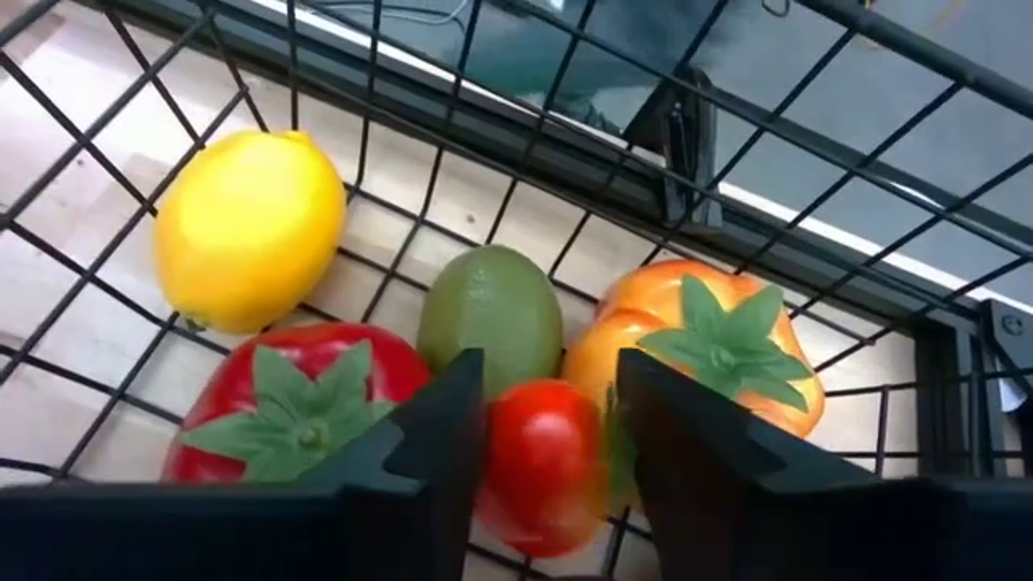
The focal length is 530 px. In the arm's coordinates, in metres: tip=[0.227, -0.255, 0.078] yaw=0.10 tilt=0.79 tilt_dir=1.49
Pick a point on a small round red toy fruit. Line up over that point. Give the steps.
Small round red toy fruit: pixel (541, 460)
Where the gripper would land: (564, 376)
Error right in the image ~ -0.006 m
Error up in the image ~ -0.017 m
Image right, in the arm's axes = (cos(yaw), sin(yaw)) = (cos(0.10), sin(0.10)) = (0.995, 0.100)
Image up, in the arm's axes = (-sin(yaw), cos(yaw)) = (-0.100, 0.995)
Move = error right * image right + error up * image up = -0.006 * (0.995, 0.100) + (-0.017) * (-0.100, 0.995) = (-0.004, -0.018) m
New position = tip + move = (0.227, -0.255) + (-0.004, -0.018) = (0.223, -0.273) m
Length of the move = sqrt((-0.004)**2 + (-0.018)**2) = 0.018 m
Lined up before the move (within 0.02 m)? 0.018 < 0.02, so yes
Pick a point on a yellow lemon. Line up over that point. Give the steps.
Yellow lemon: pixel (244, 226)
Where the gripper would land: (564, 376)
Error right in the image ~ -0.083 m
Error up in the image ~ 0.048 m
Image right, in the arm's axes = (cos(yaw), sin(yaw)) = (cos(0.10), sin(0.10)) = (0.995, 0.100)
Image up, in the arm's axes = (-sin(yaw), cos(yaw)) = (-0.100, 0.995)
Move = error right * image right + error up * image up = -0.083 * (0.995, 0.100) + 0.048 * (-0.100, 0.995) = (-0.087, 0.039) m
New position = tip + move = (0.227, -0.255) + (-0.087, 0.039) = (0.140, -0.216) m
Length of the move = sqrt((-0.087)**2 + 0.039**2) = 0.095 m
Lined up before the move (within 0.02 m)? 0.095 >= 0.02, so no
